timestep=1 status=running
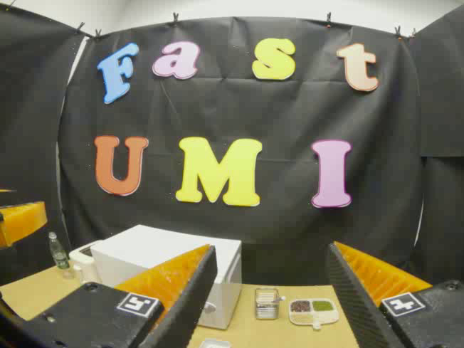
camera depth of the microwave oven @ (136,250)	60.9 cm
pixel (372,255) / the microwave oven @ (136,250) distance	93.6 cm
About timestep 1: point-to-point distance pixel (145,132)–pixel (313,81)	79.4 cm
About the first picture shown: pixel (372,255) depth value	82.1 cm
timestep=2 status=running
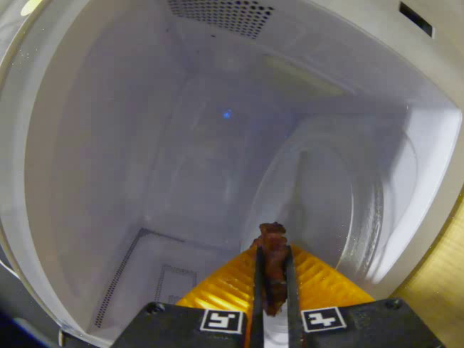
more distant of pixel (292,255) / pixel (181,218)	pixel (181,218)
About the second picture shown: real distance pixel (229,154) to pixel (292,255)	22.9 cm
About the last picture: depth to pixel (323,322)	5.6 cm
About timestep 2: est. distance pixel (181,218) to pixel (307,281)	29.5 cm
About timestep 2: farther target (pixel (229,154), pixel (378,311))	pixel (229,154)
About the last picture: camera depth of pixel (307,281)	9.5 cm
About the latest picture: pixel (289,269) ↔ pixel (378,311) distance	5.7 cm
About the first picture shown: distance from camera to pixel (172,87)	95.5 cm
